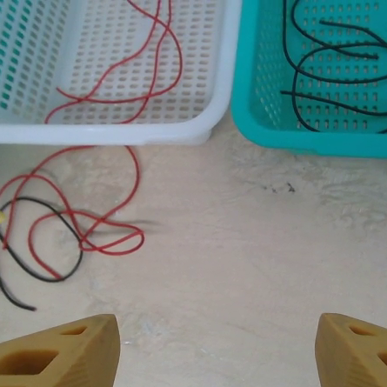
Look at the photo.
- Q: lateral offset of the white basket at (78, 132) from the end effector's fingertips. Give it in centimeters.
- Left by 11.2 centimeters
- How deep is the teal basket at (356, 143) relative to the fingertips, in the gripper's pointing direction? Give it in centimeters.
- 15.5 centimeters
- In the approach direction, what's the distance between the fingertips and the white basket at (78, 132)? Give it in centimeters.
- 19.9 centimeters
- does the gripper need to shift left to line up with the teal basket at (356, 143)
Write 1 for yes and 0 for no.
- 0
